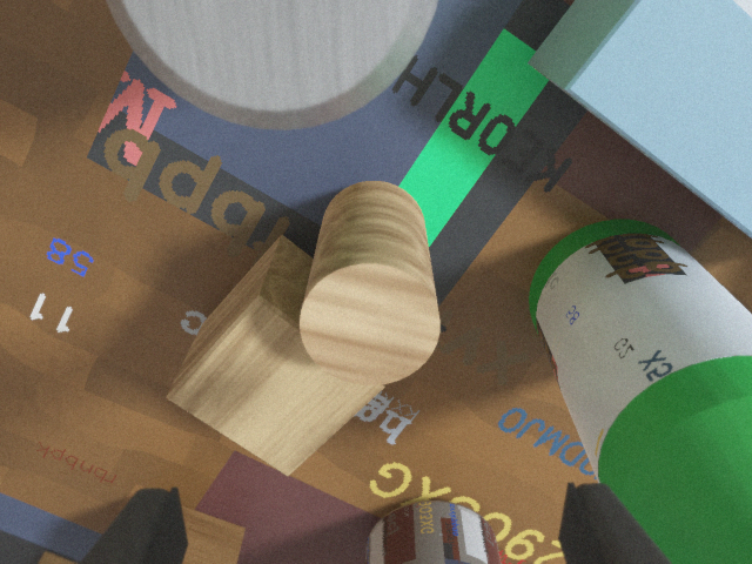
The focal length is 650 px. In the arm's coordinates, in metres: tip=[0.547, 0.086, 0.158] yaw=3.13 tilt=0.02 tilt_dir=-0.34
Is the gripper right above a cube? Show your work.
Cube: pixel (266, 368)
Where the gripper would land: (377, 331)
Offset right in the picture ≈ -0.039 m
Offset up in the picture ≈ -0.027 m
Picture right, in the arm's axes = (cos(yaw), sin(yaw)) = (cos(3.13), sin(3.13)) = (-1.000, 0.012)
Picture up, in the arm's axes = (-sin(yaw), cos(yaw)) = (-0.012, -1.000)
Move = offset right · picture right + offset up · picture up = -0.039 · (-1.000, 0.012) + (-0.027) · (-0.012, -1.000) = (0.039, 0.027) m
Target = tip + move = (0.547, 0.086) + (0.039, 0.027) = (0.586, 0.113) m
Length of the move = √(0.039² + 0.027²) = 0.047 m
Lined up (within 0.02 m)? 0.047 ≥ 0.02, so no
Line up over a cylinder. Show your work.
Cylinder: pixel (370, 288)
Where the gripper would land: (377, 331)
Offset right in the picture ≈ -0.002 m
Offset up in the picture ≈ 0.014 m
Picture right, in the arm's axes = (cos(yaw), sin(yaw)) = (cos(3.13), sin(3.13)) = (-1.000, 0.012)
Picture up, in the arm's axes = (-sin(yaw), cos(yaw)) = (-0.012, -1.000)
Move = offset right · picture right + offset up · picture up = -0.002 · (-1.000, 0.012) + 0.014 · (-0.012, -1.000) = (0.002, -0.014) m
Target = tip + move = (0.547, 0.086) + (0.002, -0.014) = (0.549, 0.072) m
Length of the move = √(0.002² + (-0.014)²) = 0.014 m
Lined up to begin with (within 0.02 m)? 0.014 < 0.02, so yes
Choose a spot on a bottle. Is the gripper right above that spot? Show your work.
Bottle: pixel (702, 408)
Where the gripper would land: (377, 331)
Offset right in the picture ≈ 0.077 m
Offset up in the picture ≈ 0.002 m
Picture right, in the arm's axes = (cos(yaw), sin(yaw)) = (cos(3.13), sin(3.13)) = (-1.000, 0.012)
Picture up, in the arm's axes = (-sin(yaw), cos(yaw)) = (-0.012, -1.000)
Move = offset right · picture right + offset up · picture up = 0.077 · (-1.000, 0.012) + 0.002 · (-0.012, -1.000) = (-0.077, -0.001) m
Target = tip + move = (0.547, 0.086) + (-0.077, -0.001) = (0.470, 0.085) m
Length of the move = √((-0.077)² + (-0.001)²) = 0.077 m
Lined up (within 0.02 m)? 0.077 ≥ 0.02, so no
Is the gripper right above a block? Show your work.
Block: pixel (732, 127)
Where the gripper would land: (377, 331)
Offset right in the picture ≈ 0.100 m
Offset up in the picture ≈ 0.054 m
Picture right, in the arm's axes = (cos(yaw), sin(yaw)) = (cos(3.13), sin(3.13)) = (-1.000, 0.012)
Picture up, in the arm's axes = (-sin(yaw), cos(yaw)) = (-0.012, -1.000)
Move = offset right · picture right + offset up · picture up = 0.100 · (-1.000, 0.012) + 0.054 · (-0.012, -1.000) = (-0.101, -0.053) m
Target = tip + move = (0.547, 0.086) + (-0.101, -0.053) = (0.446, 0.033) m
Length of the move = √((-0.101)² + (-0.053)²) = 0.114 m
Lined up (within 0.02 m)? 0.114 ≥ 0.02, so no
